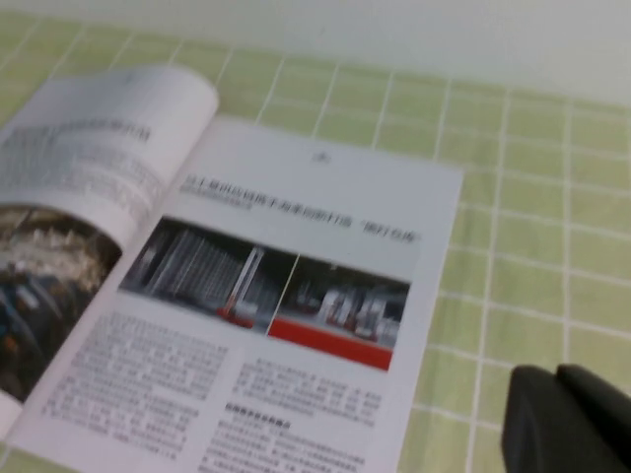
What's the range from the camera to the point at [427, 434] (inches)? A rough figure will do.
Somewhere near 13 in.
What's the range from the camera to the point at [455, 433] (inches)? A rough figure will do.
Somewhere near 13 in.
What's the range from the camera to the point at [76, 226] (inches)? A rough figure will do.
Somewhere near 15 in.
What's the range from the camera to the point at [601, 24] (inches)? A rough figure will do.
Somewhere near 17 in.
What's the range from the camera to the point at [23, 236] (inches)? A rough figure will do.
Somewhere near 15 in.
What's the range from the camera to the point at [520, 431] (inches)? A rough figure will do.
Somewhere near 4 in.
